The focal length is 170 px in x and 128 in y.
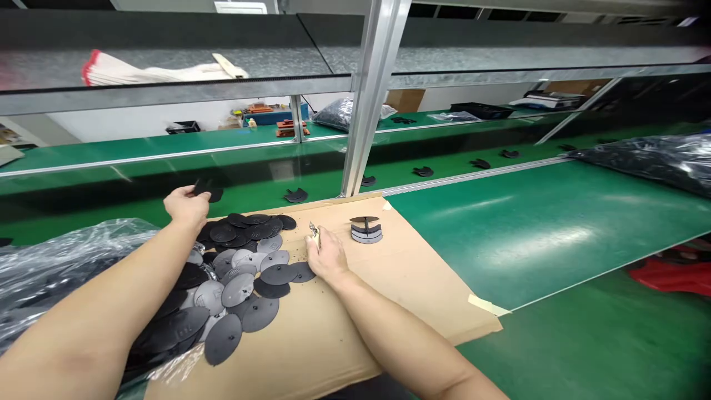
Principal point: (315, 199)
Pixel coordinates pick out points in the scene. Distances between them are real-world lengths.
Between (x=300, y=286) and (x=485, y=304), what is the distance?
1.142 feet

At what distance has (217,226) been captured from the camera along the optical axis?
0.441 metres

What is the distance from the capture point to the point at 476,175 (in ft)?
2.194

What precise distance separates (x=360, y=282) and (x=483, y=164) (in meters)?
0.845

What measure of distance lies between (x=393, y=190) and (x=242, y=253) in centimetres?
49.5

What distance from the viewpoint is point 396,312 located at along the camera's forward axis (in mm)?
268

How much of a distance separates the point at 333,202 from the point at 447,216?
332mm

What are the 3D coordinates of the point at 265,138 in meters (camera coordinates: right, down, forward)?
(-0.377, -0.609, 1.317)

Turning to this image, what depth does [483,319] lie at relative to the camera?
1.002ft

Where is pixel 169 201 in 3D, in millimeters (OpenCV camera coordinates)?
(-272, 6, 325)

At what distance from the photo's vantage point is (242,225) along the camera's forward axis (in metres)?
0.464

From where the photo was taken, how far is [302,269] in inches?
14.75

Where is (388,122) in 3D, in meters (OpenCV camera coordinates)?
(0.509, -0.705, 1.219)

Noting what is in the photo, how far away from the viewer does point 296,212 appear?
0.511 m

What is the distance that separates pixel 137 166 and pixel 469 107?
330.9cm

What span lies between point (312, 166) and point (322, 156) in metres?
0.227

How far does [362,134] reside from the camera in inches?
13.94

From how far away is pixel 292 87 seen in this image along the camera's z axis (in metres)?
0.284
